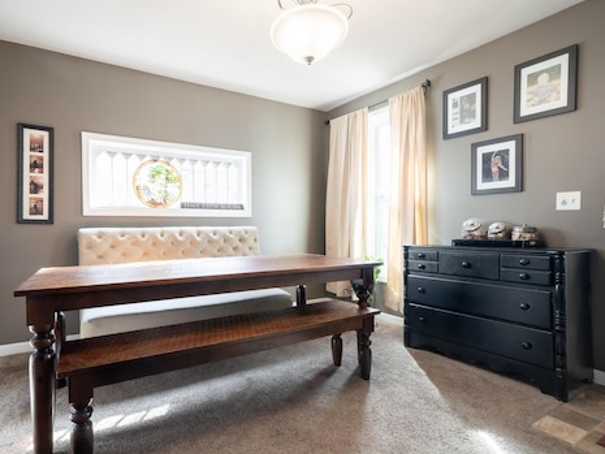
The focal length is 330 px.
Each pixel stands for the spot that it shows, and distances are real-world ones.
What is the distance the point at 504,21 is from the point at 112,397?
393 cm

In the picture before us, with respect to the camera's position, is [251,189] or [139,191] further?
[251,189]

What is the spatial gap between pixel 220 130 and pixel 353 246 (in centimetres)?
212

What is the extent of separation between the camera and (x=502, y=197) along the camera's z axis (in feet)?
9.88

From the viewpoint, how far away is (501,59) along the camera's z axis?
3.05m

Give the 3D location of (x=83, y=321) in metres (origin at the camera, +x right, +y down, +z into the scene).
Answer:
(-1.47, 0.64, 1.99)

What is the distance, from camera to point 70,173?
2816 millimetres

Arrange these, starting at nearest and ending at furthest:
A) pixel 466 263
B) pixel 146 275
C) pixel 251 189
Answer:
pixel 146 275
pixel 466 263
pixel 251 189

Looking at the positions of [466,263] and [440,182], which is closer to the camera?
[466,263]

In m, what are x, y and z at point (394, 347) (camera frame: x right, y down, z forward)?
(0.79, 1.08, 2.98)

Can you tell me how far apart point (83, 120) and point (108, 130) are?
222 mm

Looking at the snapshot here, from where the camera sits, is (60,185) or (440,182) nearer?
(60,185)

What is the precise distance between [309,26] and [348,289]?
10.2 ft

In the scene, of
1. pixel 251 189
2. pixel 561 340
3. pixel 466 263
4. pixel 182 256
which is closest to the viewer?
pixel 561 340

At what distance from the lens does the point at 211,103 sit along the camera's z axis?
3.70 meters

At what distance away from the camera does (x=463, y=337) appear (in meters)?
2.68

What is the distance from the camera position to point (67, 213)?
2789 mm

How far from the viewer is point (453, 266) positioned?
2770 millimetres

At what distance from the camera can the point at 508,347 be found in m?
2.46

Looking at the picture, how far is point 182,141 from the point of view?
11.4ft

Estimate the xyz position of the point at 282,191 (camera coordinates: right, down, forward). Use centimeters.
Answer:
(-29, -45, 431)

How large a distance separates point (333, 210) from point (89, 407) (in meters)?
3.57

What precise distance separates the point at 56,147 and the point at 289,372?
2.83 metres
